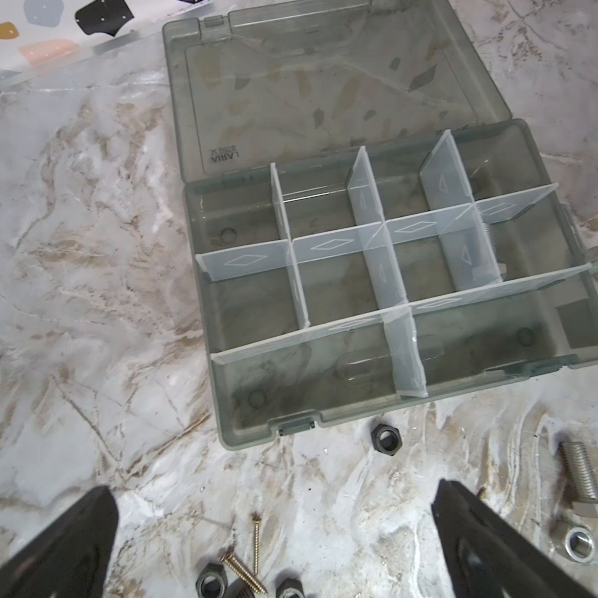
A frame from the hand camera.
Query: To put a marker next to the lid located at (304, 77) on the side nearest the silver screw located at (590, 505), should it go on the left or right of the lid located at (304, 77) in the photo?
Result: right
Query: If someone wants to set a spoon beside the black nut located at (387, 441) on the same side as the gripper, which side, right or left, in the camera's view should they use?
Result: left
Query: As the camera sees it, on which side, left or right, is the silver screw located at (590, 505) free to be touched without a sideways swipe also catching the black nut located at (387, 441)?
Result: right
